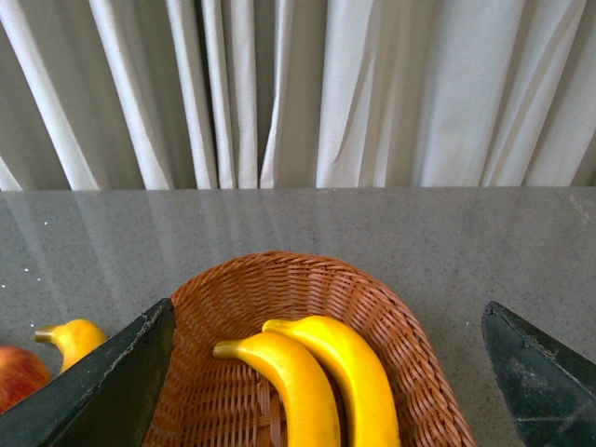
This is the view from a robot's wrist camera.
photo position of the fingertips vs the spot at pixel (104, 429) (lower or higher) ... Higher.
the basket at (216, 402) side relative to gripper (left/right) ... Left.
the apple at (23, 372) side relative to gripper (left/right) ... Left.
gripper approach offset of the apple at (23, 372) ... 5 inches.
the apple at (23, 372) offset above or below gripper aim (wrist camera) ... 7 inches down.
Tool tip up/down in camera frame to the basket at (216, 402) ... Down.
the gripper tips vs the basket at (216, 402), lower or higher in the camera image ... Higher.
